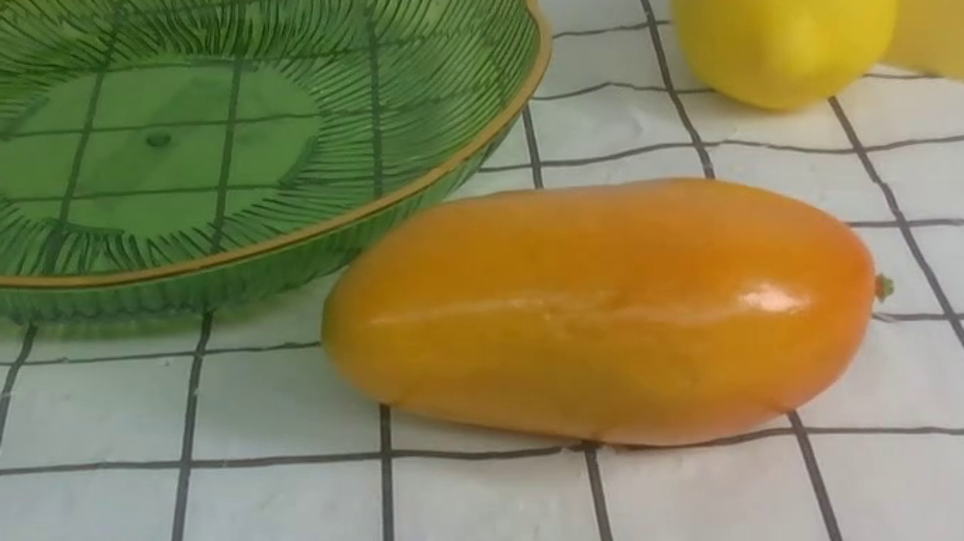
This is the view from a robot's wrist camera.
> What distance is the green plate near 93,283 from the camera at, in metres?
Roughly 0.301 m from the viewpoint.
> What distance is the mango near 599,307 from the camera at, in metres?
Roughly 0.265 m from the viewpoint.
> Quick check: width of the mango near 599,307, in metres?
Somewhere near 0.056 m.
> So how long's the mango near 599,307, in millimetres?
It's about 118 mm long.
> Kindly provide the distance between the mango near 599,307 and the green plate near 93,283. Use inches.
About 4.6 in apart.
